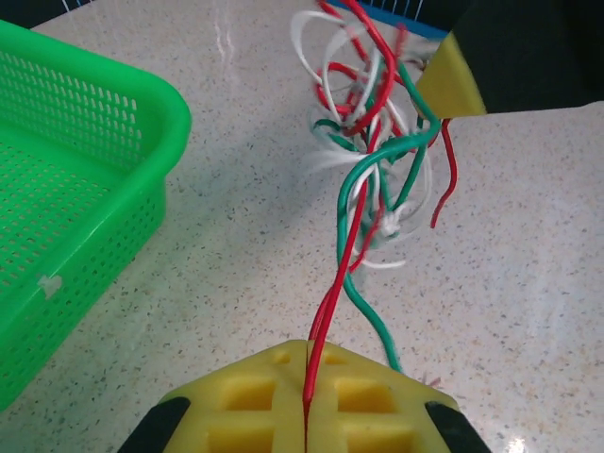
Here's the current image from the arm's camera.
[request] How far does the perforated green plastic basket seen at [160, 109] lie from the point of view of this shot?
A. 24 cm
B. 50 cm
C. 103 cm
[reply] A
[request] How far does the spot at pixel [500, 274] lie from the point of view of this shot?
A. 29 cm
B. 14 cm
[reply] A
[request] How far does the spot at pixel [223, 231] lie from the point of view of this shot?
A. 51 cm
B. 30 cm
[reply] B
[request] How far does the spot at pixel [169, 215] lie from the point of view of this shot?
A. 50 cm
B. 31 cm
[reply] B
